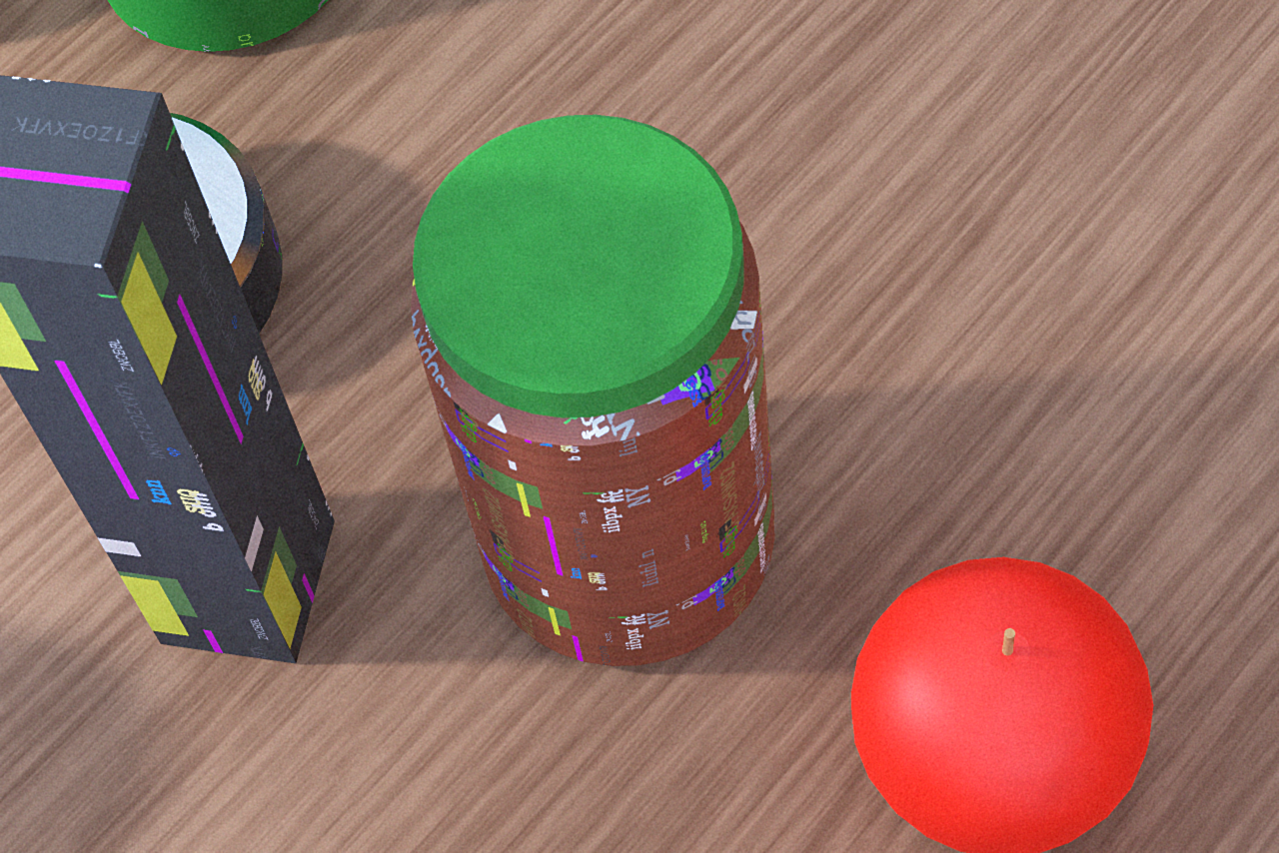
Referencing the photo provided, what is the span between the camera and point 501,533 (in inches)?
24.50

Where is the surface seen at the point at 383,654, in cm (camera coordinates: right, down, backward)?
(-6.9, 6.2, -68.3)

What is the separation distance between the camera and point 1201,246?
0.726 meters

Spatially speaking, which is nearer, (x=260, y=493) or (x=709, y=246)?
(x=709, y=246)

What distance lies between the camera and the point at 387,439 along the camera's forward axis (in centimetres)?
71.5

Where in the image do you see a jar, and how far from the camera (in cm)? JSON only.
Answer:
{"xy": [601, 384], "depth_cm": 54.7}

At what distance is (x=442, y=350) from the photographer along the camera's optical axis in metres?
0.563

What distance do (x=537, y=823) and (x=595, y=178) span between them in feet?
0.595

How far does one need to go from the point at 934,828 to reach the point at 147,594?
213mm

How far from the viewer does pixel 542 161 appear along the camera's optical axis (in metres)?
0.575

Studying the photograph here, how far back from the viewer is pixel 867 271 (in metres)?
0.730

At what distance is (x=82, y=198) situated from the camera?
516 millimetres

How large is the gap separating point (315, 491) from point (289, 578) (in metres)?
0.027

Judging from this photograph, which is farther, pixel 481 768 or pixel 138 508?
pixel 481 768

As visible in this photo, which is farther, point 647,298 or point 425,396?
point 425,396

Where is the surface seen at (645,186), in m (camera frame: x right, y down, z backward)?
(0.001, -0.054, -0.570)

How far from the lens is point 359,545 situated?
0.699 meters

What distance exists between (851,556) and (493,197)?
0.171 metres
